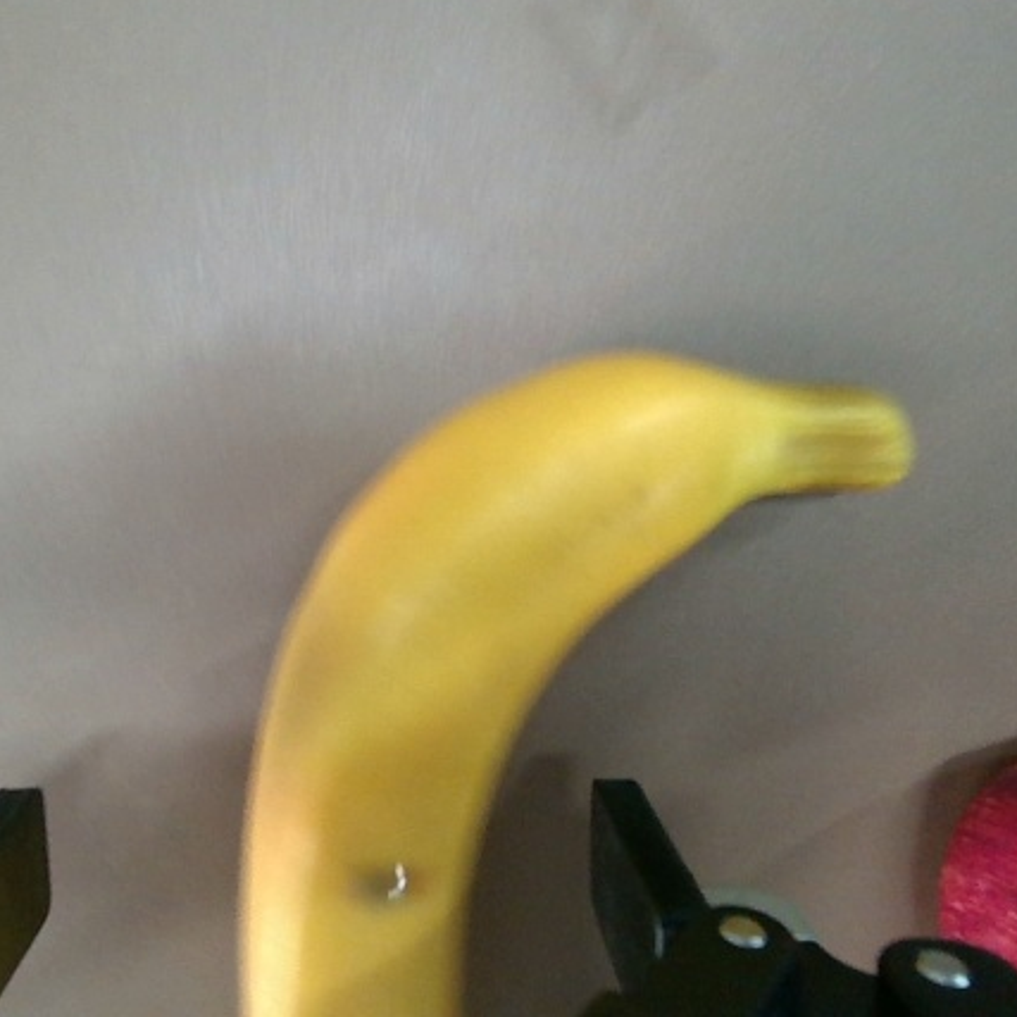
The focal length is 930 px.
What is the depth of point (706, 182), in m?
0.162
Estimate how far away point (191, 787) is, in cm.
16.9
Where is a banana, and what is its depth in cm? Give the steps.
Position in the image: (506, 529)
Edge pixels: (241, 955), (724, 372)
Span in pixels = sqrt((724 - 241)**2 + (955 - 372)**2) = 757 px
Actual span ~ 11.5 cm
Distance from the camera = focal length * actual span / span in pixels = 930 * 11.5 / 757 = 14.1 cm
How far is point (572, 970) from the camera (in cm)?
17.3
